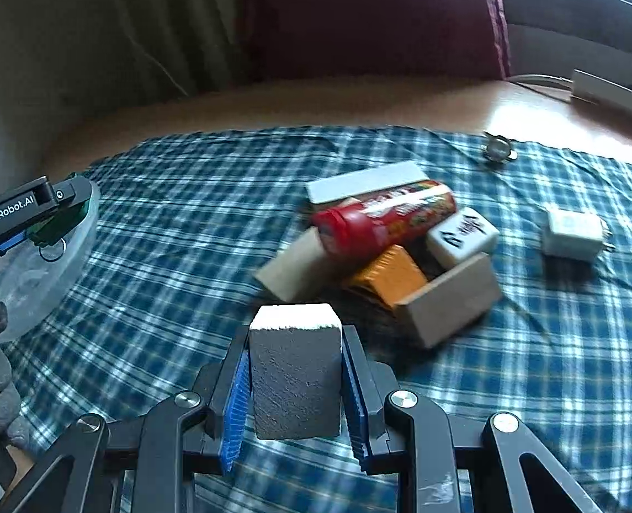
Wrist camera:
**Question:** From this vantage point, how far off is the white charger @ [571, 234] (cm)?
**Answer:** 17.4 cm

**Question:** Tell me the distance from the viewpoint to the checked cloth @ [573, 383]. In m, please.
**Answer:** 0.136 m

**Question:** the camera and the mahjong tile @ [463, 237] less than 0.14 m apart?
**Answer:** No

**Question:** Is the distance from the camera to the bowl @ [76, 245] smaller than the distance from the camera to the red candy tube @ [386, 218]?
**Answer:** No

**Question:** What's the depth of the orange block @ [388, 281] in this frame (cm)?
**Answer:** 17.8 cm

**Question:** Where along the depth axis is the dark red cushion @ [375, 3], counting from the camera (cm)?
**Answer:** 40.3 cm

